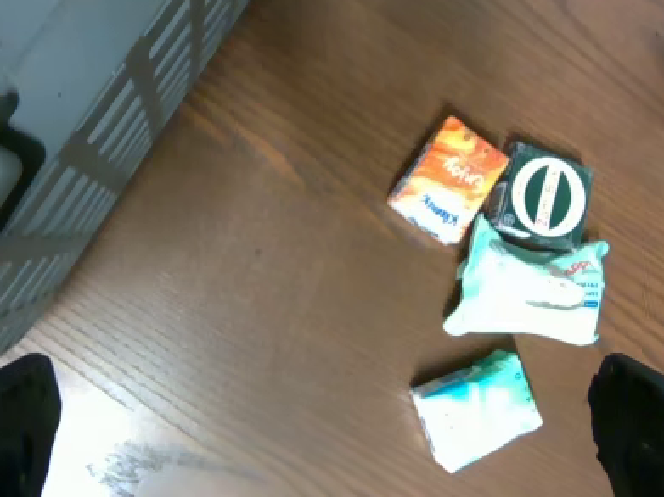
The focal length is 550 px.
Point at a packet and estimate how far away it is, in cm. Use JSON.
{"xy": [532, 290], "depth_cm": 36.5}
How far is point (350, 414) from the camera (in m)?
0.370
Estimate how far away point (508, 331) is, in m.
0.366
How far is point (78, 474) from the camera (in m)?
0.338
